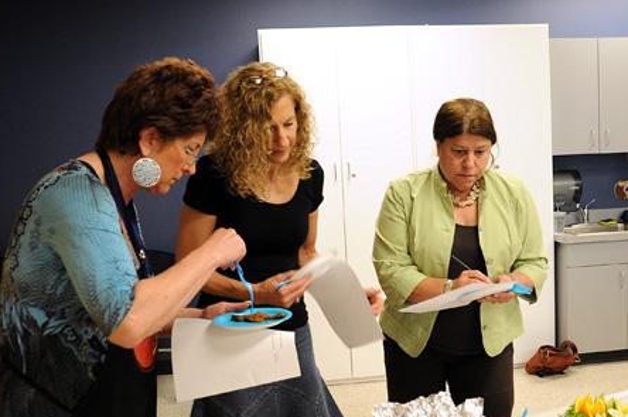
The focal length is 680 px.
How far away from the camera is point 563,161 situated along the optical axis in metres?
4.88

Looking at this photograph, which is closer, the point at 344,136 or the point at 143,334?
the point at 143,334

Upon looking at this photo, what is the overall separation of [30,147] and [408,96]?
2.47m

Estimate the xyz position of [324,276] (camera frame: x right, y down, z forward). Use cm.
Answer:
(3, 16, 164)

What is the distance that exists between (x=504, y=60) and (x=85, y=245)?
357 centimetres

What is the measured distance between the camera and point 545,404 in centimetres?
367

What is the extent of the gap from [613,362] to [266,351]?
3.68m

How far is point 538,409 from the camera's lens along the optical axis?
3600 millimetres

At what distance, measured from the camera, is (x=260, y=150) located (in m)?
1.82

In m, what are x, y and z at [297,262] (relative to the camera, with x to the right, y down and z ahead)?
(-0.05, 0.15, 1.92)

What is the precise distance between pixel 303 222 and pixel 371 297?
28cm

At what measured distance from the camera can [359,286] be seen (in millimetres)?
1623

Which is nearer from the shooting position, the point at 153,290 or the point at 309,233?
the point at 153,290

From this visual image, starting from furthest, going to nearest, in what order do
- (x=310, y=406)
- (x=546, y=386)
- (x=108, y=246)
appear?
(x=546, y=386) → (x=310, y=406) → (x=108, y=246)

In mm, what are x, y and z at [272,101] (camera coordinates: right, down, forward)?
(-112, -289, 1836)

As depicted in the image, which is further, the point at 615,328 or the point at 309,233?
the point at 615,328

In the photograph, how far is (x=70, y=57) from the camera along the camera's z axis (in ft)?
14.7

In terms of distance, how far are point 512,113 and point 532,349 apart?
1534mm

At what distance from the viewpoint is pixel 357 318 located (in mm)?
1714

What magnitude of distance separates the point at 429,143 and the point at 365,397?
159 centimetres

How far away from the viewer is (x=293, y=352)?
4.67 feet

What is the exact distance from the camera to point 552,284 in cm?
436

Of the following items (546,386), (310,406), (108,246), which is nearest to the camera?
(108,246)
